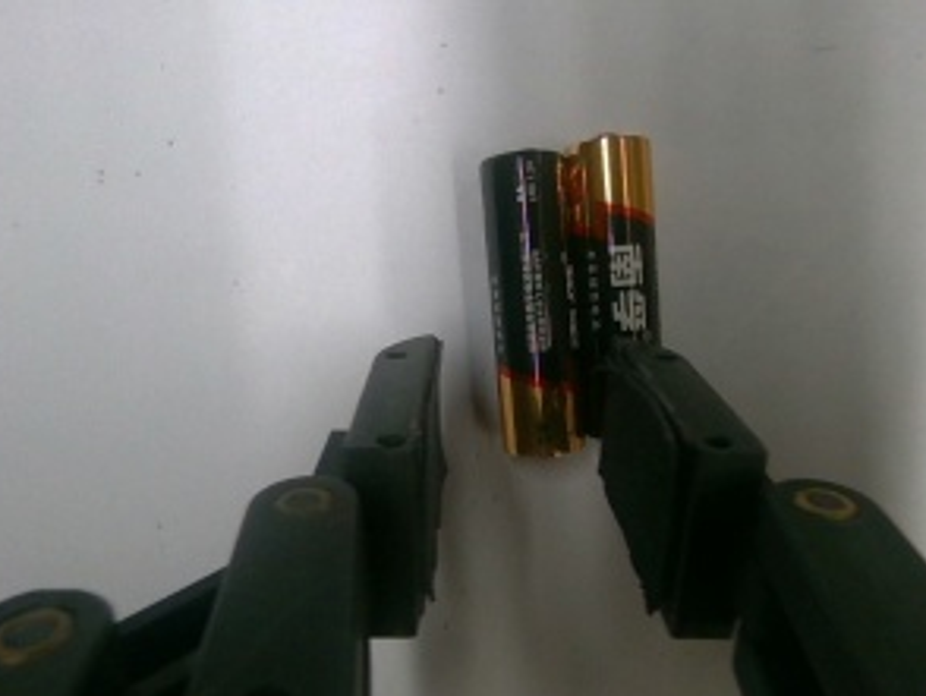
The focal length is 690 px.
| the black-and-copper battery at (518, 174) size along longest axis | 49 mm |
